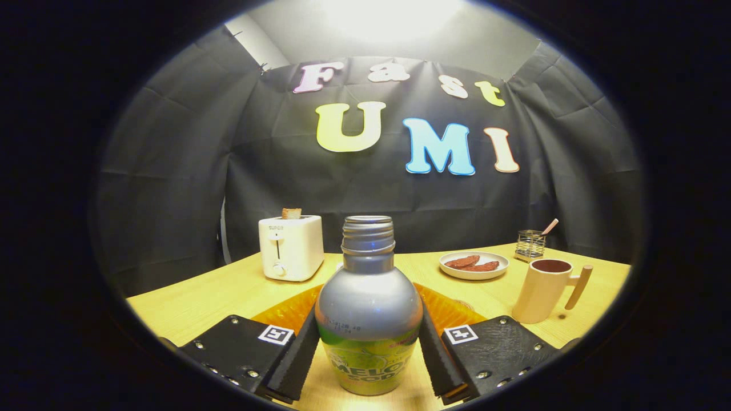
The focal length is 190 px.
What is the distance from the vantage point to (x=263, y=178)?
0.72 metres

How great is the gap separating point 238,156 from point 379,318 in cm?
99.0

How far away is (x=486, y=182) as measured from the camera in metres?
0.74

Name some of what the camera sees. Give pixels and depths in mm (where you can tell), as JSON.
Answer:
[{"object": "silver bottle", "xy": [368, 302], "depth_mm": 85}, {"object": "beige cup", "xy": [542, 291]}, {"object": "white toaster", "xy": [290, 246], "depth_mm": 364}, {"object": "white plate", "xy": [474, 265], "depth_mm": 466}, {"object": "wooden table", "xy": [188, 302]}, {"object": "orange ribbed coaster", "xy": [451, 311], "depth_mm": 93}]

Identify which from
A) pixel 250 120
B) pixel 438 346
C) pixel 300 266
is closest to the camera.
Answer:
pixel 438 346

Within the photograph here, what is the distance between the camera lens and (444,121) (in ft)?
2.45

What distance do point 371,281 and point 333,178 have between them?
679mm

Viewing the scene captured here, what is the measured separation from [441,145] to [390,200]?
1.221 feet

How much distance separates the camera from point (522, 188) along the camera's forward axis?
2.452 feet

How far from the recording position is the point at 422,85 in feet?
2.46

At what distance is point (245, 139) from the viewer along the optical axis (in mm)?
717

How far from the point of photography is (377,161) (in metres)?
0.73

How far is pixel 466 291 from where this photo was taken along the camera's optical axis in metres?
0.34

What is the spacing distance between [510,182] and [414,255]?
66.3 cm

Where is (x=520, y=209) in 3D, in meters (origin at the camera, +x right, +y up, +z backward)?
(0.783, 0.021, -0.746)

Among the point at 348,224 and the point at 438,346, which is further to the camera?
the point at 348,224

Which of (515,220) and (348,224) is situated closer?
(348,224)

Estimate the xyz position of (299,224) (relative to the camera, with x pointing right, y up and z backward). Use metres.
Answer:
(-0.150, -0.027, -0.376)
